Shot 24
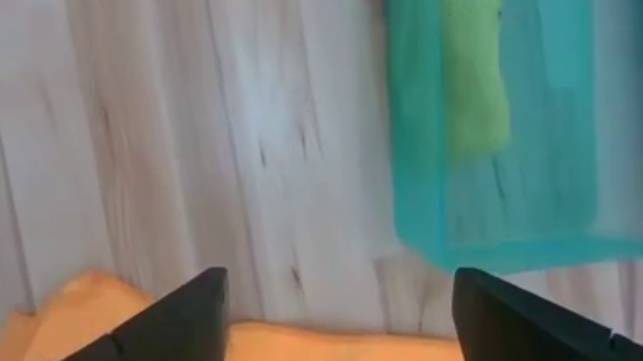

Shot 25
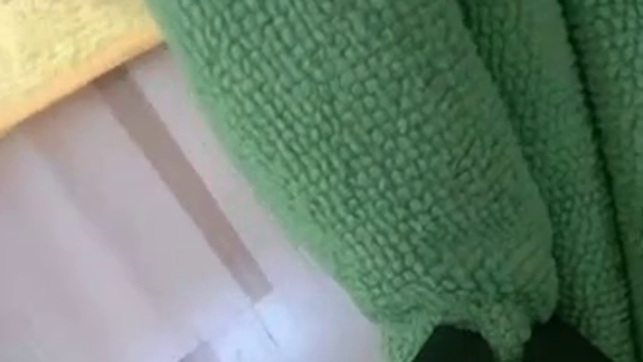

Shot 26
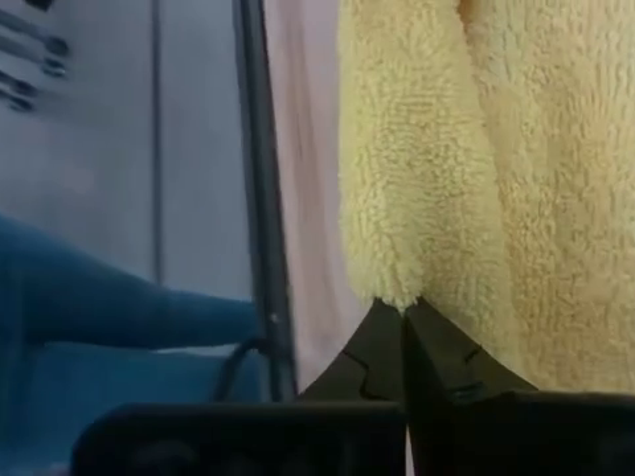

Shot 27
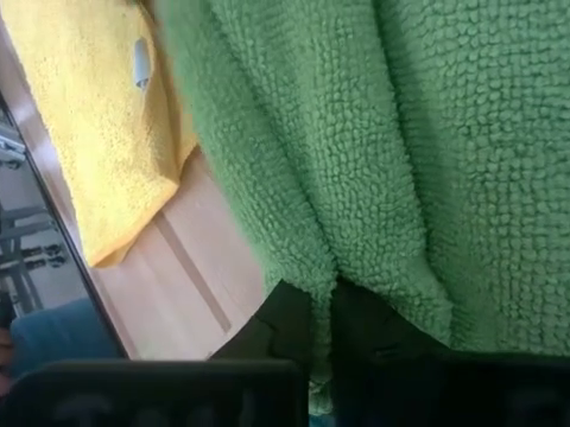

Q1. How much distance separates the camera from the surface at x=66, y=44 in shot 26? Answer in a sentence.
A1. It's 90.2 inches away.

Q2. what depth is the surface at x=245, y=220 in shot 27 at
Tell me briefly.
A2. 4.0 inches, roughly.

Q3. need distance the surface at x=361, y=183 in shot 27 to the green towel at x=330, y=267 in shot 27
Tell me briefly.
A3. approx 0.9 inches

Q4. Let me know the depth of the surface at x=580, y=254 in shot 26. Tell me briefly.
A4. Looks like 4.3 inches.

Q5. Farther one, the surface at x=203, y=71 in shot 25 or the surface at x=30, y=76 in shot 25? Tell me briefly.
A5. Probably the surface at x=30, y=76 in shot 25.

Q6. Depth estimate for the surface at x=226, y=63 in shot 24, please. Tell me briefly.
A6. Estimated at 12.3 inches.

